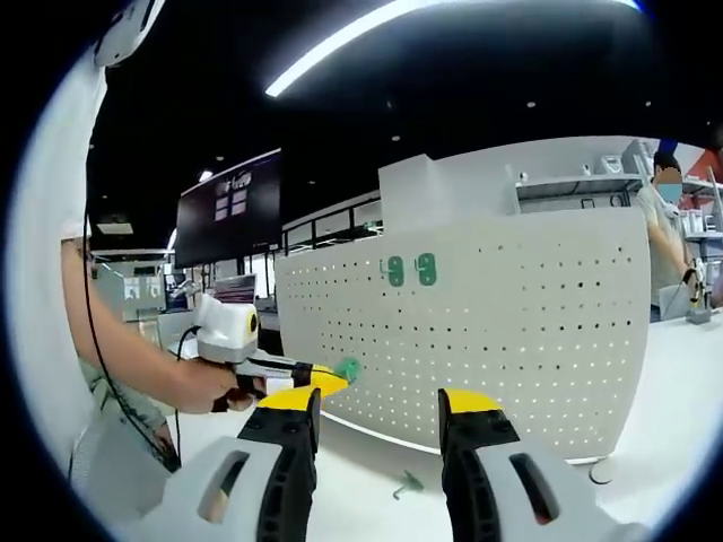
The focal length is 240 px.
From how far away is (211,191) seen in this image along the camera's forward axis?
0.73 m

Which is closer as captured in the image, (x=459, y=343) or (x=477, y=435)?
(x=477, y=435)

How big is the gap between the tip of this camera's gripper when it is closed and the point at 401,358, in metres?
0.24

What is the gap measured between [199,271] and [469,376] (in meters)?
4.77

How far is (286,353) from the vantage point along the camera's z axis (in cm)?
55.1

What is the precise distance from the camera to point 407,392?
354mm

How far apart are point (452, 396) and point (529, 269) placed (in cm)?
22.8

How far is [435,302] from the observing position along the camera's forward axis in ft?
1.06

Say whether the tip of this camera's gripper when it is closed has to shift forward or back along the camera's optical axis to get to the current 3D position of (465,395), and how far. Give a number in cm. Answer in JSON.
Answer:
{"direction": "back", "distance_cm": 3.9}

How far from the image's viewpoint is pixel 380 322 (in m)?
0.38

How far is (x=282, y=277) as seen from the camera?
0.53m

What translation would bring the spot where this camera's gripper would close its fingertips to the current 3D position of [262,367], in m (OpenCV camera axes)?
(-0.139, 0.046, 0.109)

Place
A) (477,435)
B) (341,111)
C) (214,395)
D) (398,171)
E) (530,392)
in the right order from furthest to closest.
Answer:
(398,171) > (341,111) > (530,392) > (214,395) > (477,435)

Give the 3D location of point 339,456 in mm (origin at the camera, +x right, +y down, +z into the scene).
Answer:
(-63, 315, 331)

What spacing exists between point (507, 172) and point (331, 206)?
130.96 inches

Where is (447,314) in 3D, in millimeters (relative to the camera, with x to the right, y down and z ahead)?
(98, 49, 312)

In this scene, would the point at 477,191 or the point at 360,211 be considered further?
the point at 360,211

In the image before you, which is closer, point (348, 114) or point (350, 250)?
point (350, 250)

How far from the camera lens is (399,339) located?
358 millimetres

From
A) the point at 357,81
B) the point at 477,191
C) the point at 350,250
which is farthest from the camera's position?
the point at 477,191

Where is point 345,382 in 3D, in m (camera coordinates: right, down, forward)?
(-0.036, 0.124, 0.265)

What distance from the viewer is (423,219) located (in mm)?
2822

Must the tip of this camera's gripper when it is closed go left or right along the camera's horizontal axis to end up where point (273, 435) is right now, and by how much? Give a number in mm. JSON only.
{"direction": "left", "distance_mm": 44}

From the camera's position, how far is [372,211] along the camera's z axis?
392.6 cm

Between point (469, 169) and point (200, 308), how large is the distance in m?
3.00

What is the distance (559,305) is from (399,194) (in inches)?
117.49

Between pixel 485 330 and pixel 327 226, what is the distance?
14.891 feet
